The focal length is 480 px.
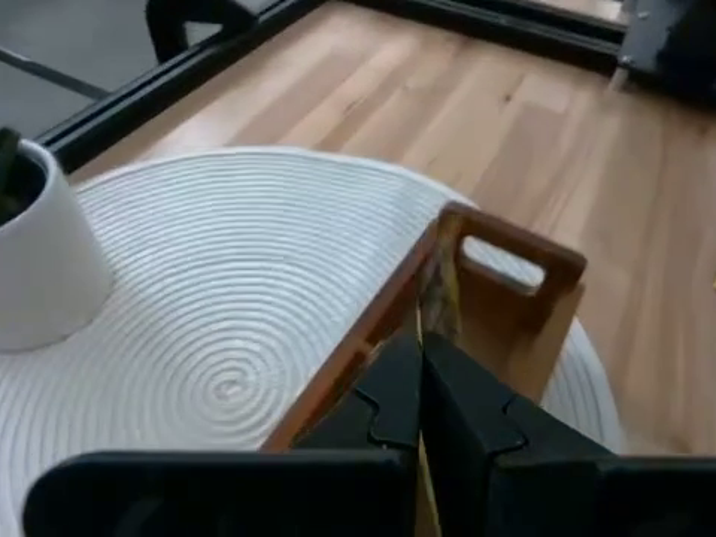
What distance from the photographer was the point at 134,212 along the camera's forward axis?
0.307 m

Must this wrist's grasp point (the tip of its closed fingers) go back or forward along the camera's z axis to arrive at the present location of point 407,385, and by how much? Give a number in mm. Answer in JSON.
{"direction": "back", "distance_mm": 32}

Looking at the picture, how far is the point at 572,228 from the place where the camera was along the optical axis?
1.012 ft

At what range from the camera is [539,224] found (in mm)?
310

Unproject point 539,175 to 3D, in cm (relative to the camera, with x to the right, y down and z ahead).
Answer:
(13.1, -6.7, 34.2)

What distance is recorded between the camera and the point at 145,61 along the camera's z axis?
81.22 inches

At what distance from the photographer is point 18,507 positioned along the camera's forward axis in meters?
0.197

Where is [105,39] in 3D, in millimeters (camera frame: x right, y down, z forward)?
(-1118, -1014, 2188)

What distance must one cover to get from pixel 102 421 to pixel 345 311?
124 mm

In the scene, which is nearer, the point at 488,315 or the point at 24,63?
the point at 488,315

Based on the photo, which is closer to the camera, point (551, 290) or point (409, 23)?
point (551, 290)

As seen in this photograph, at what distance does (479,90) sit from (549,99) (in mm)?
61

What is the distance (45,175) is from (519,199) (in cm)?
27.2

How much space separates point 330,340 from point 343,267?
50 mm

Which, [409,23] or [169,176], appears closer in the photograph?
[169,176]

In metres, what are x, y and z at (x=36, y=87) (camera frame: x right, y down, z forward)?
(-1.246, -0.703, 1.928)

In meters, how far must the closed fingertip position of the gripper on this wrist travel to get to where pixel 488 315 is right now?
0.146

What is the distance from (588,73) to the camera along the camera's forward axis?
1.436 feet

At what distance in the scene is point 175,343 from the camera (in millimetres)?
247

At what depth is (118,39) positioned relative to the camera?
2191 mm

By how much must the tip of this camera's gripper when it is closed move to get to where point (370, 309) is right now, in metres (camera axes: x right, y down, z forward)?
(-0.010, -0.003, 0.096)

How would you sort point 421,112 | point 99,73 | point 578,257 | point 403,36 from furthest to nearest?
point 99,73 → point 403,36 → point 421,112 → point 578,257

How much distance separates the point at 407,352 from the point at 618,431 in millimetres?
183

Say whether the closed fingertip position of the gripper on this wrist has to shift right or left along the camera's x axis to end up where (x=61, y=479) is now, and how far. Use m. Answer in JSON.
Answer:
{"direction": "left", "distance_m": 0.037}

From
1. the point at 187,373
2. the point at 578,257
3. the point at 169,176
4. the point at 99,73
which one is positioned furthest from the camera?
the point at 99,73

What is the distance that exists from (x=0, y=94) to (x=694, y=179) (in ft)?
7.531

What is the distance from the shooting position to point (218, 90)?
40.1 cm
